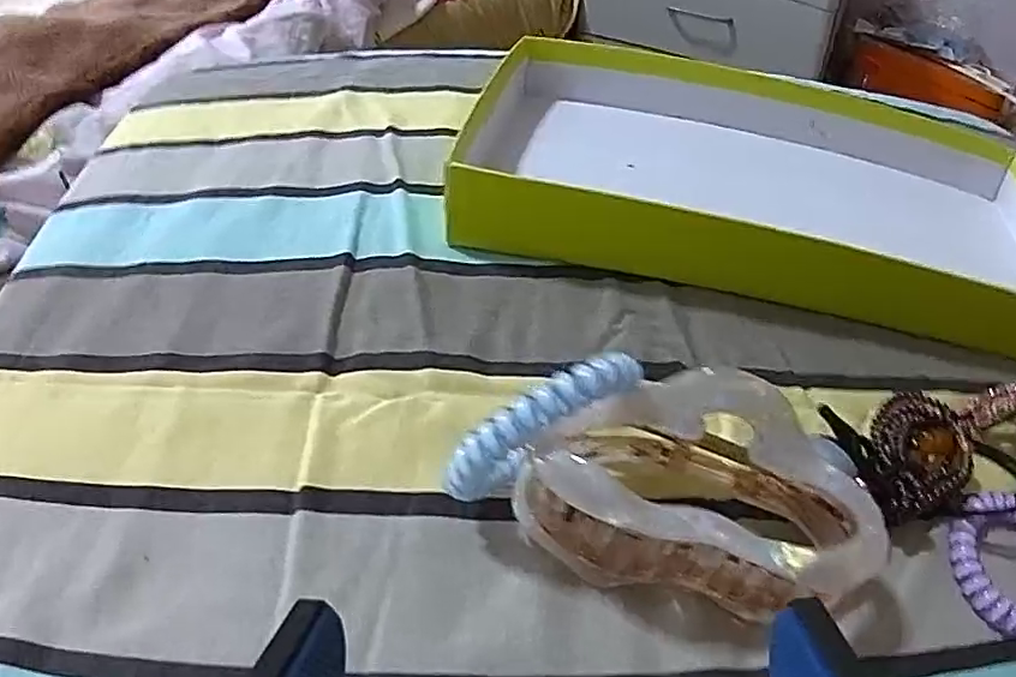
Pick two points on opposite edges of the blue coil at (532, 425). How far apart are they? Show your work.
Actual size ≈ 5.3 cm
Endpoints: (446, 491), (625, 354)
Size in pixels = √((625 − 446)² + (491 − 354)²) = 225 px
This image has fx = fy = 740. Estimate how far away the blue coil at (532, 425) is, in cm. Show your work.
Depth = focal length × actual size ÷ size in pixels = 740 × 5.3 ÷ 225 = 17.4 cm
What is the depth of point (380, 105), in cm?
34.5
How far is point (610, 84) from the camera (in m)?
0.355
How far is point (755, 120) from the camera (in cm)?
35.5
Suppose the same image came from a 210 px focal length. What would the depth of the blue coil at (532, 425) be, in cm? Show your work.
Depth = focal length × actual size ÷ size in pixels = 210 × 5.3 ÷ 225 = 4.9 cm
